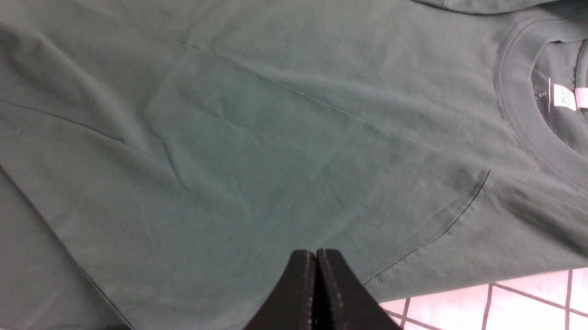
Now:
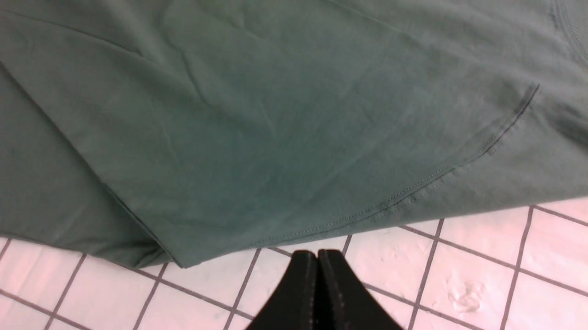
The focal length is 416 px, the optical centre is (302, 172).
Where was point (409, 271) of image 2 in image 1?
out of view
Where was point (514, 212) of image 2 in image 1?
[475, 290]
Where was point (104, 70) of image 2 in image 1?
[87, 157]
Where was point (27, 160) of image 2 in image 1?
[6, 244]
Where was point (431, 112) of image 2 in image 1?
[394, 194]
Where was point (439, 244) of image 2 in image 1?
[406, 323]
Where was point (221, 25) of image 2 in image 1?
[201, 114]
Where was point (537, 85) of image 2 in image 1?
[489, 170]
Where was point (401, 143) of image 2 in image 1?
[368, 224]
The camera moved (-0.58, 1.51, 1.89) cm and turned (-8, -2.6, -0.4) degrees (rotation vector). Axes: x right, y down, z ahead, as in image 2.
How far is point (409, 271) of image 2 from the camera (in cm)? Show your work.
Match in image 1: out of view, so can't triangulate
Estimated depth ≈ 25.7 cm
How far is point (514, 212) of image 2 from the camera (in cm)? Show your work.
Match in image 1: (475, 290)
Lens distortion: small
With the camera's turn undone = (475, 290) rotated by (8, 2.6, 0.4) degrees = (491, 232)
Disparity in x = 491 − 514 = -23 px
Pixels from centre = 491 − 302 = 189 px
Depth = (focal length × move right − pixels from centre × move ahead) ÷ disparity = (416 × (-0.58) − 189 × 1.89) ÷ (-23) = (-241.28 − 357.21) ÷ (-23) = -598.49 ÷ (-23) = 26.0 cm
